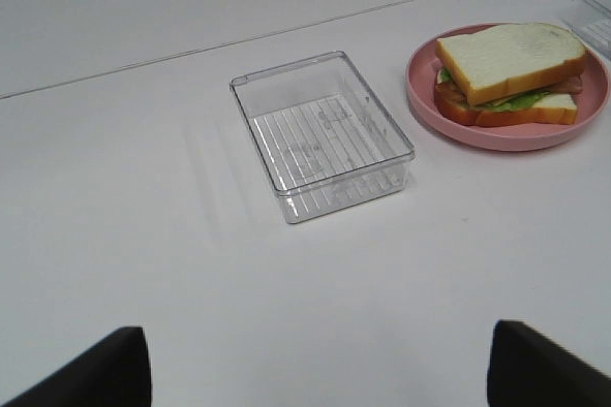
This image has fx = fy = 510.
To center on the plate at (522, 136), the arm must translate right.
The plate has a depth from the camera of 49.3 centimeters.
